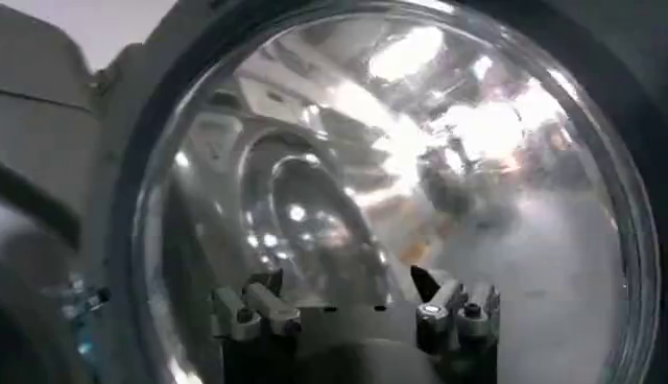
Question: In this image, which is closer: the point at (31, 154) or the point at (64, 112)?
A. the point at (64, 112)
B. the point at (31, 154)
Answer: B

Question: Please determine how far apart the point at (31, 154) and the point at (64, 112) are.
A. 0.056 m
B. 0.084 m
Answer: B

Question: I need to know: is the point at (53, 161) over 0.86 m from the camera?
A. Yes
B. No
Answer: B

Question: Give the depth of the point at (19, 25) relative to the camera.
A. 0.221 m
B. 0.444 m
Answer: B

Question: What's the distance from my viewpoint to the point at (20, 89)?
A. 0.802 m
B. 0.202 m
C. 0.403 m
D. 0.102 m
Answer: C

